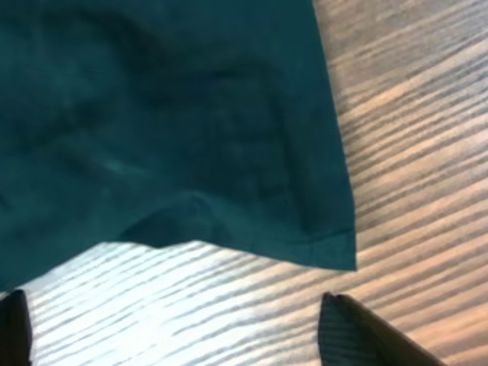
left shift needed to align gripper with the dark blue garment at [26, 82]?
yes

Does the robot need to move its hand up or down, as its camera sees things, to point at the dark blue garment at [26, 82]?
up

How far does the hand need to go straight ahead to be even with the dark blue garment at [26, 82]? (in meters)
about 0.122 m

